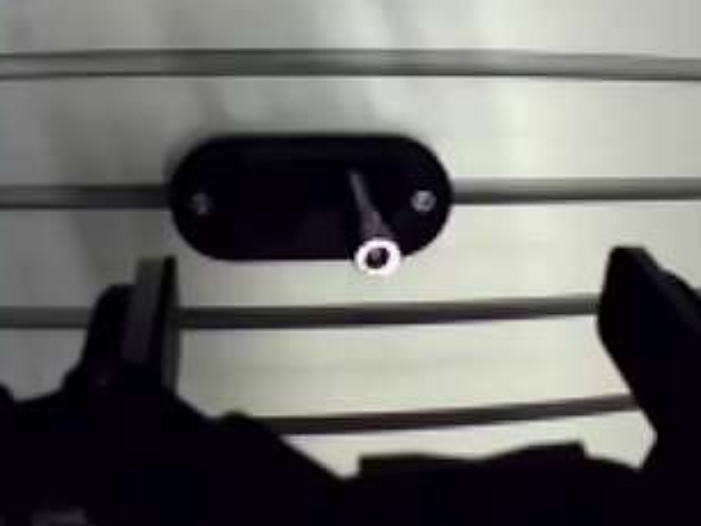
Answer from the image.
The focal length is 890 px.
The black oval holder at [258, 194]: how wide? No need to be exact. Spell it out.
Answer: Five centimetres.
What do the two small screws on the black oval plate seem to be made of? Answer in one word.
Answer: Metal
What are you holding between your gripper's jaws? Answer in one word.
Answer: Nothing
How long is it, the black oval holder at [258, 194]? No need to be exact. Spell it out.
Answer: Ten centimetres.
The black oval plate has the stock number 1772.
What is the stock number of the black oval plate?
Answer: The stock number of the black oval plate is 1772.
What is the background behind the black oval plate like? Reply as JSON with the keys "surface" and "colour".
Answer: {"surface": "panel with horizontal grooves", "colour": "off-white"}
